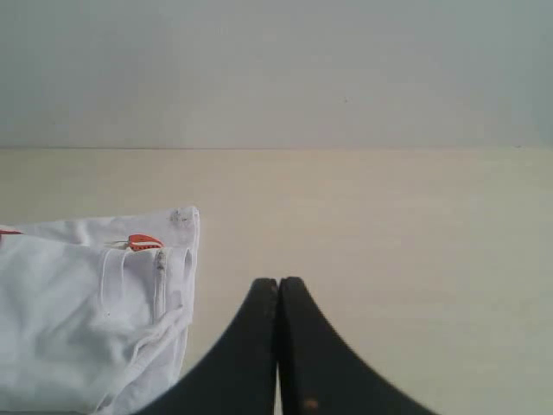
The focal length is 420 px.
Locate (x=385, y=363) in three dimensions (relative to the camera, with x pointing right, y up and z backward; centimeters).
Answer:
(8.7, -13.4, -33.7)

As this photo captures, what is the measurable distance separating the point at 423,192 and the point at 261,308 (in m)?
0.513

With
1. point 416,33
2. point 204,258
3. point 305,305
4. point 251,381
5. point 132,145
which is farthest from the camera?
point 132,145

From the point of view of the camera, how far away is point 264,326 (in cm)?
8.9

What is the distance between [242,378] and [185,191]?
1.705 ft

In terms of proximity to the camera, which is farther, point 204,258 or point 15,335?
point 204,258

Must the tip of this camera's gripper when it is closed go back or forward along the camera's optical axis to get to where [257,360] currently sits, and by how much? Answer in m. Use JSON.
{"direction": "back", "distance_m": 0.044}

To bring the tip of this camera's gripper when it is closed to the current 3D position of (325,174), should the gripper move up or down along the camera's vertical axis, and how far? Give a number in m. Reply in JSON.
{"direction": "up", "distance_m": 0.060}

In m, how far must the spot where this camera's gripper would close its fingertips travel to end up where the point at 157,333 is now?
0.246

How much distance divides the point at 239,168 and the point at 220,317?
298 mm

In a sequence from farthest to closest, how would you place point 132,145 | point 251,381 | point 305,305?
point 132,145, point 305,305, point 251,381

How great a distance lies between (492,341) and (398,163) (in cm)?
33.0

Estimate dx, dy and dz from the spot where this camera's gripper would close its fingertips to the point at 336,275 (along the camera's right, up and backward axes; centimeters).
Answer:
(6.0, -4.9, -30.6)

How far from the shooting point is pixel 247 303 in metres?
0.099

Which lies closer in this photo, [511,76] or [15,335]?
[15,335]

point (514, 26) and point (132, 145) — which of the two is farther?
point (132, 145)

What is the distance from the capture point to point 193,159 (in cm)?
66.0

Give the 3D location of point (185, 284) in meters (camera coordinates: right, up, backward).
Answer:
(-0.084, -0.086, -0.397)

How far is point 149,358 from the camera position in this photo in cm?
31.5

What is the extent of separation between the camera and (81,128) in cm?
67.6

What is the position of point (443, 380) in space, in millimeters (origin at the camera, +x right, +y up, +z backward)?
(127, -142, -325)

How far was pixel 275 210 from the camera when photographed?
1.744 feet

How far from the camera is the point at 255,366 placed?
0.074 meters

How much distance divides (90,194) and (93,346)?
11.16 inches

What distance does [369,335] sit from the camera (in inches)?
14.25

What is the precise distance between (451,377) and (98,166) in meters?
0.538

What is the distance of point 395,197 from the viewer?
55.7 centimetres
